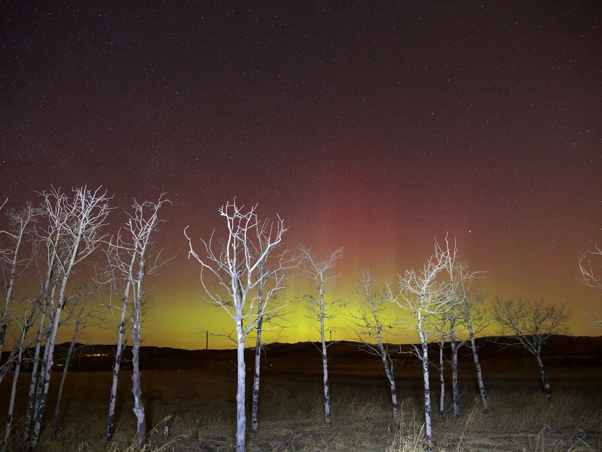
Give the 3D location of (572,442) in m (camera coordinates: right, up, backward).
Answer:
(11.05, -8.80, -16.25)

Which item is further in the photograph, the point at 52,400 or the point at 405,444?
the point at 52,400

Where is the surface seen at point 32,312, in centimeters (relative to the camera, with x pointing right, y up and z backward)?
(-1000, -323, -1484)

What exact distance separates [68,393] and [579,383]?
60925 mm

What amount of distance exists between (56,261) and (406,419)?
19.9 meters

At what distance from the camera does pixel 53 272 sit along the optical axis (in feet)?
58.1

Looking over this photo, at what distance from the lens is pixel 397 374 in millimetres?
65250

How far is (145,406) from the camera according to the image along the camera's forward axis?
127 ft

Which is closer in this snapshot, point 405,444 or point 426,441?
point 405,444

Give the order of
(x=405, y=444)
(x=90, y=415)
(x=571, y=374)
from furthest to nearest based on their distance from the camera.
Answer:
(x=571, y=374)
(x=90, y=415)
(x=405, y=444)

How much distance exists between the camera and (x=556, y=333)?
28.2 m

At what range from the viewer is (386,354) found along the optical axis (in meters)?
24.0

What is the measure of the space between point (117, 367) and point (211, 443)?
18.0ft

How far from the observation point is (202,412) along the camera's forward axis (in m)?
32.9

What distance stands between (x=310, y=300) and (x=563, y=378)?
49.6 m

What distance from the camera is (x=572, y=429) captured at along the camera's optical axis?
60.6 ft

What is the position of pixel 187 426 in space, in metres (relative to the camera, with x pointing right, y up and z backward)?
(-6.05, -10.70, -21.33)

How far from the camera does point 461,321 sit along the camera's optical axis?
2600 cm

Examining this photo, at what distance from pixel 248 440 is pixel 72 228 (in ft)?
40.9

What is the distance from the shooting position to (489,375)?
2517 inches

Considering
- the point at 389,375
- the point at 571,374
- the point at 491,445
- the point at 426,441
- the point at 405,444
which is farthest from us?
the point at 571,374

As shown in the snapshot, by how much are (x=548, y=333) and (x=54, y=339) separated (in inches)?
1162

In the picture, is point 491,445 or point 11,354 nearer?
point 11,354
